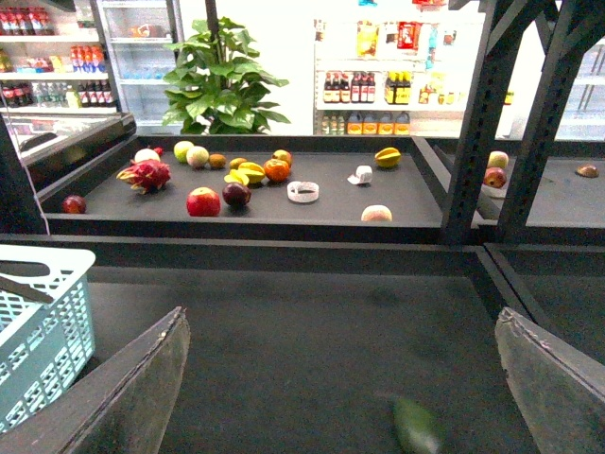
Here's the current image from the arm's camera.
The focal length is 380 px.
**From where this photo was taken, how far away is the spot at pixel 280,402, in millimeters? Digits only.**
565

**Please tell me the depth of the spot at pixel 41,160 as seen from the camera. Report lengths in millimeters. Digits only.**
1090

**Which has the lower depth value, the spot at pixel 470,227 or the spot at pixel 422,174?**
spot at pixel 470,227

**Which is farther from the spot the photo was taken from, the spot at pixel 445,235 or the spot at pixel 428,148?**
spot at pixel 428,148

